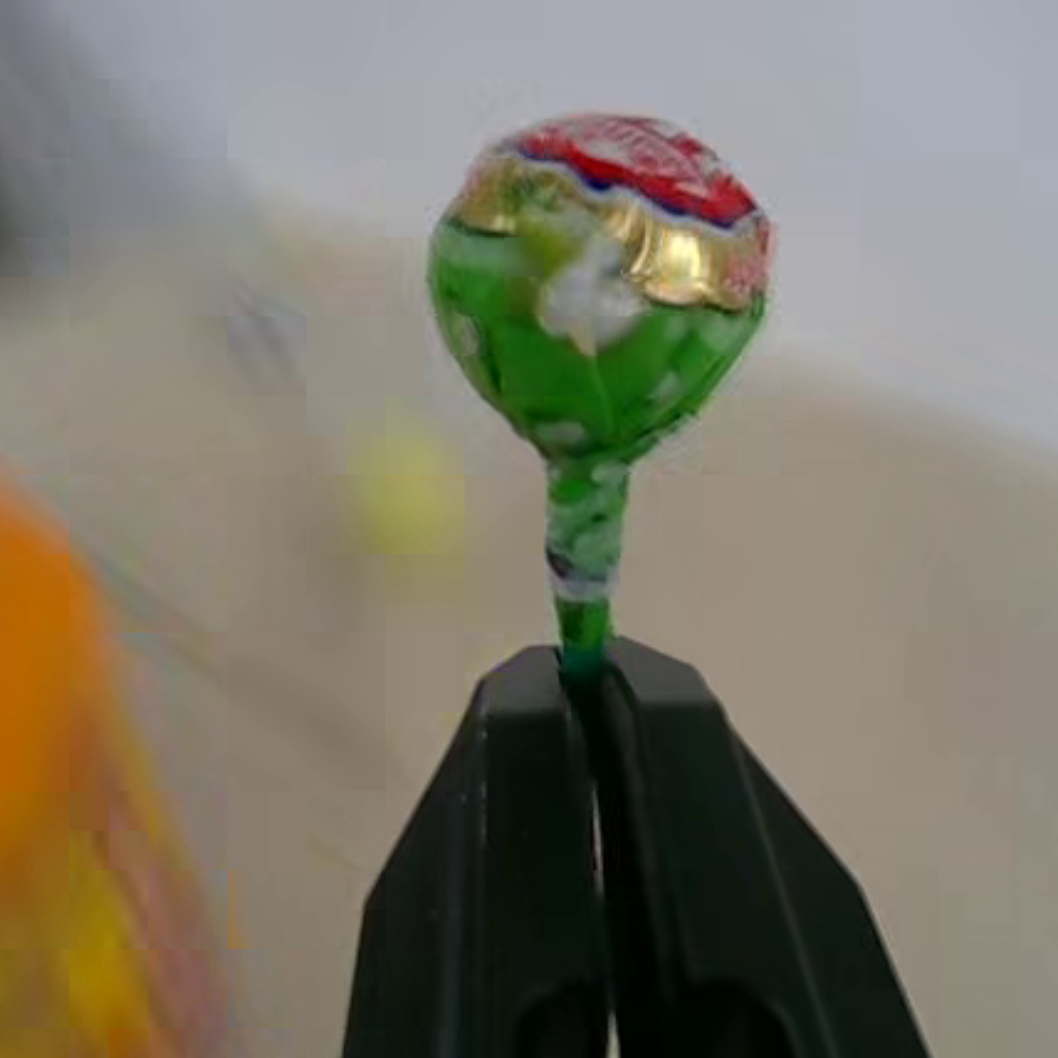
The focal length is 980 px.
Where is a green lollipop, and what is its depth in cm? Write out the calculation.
Location: (604, 285)
Edge pixels: (431, 301), (681, 424)
Apparent size = sqrt((681 - 431)**2 + (424 - 301)**2) = 279 px
Real size ~ 2.4 cm
Depth = focal length * real size / apparent size = 980 * 2.4 / 279 = 8.4 cm
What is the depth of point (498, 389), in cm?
8.3
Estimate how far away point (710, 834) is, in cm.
6.7
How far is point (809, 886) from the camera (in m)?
0.07
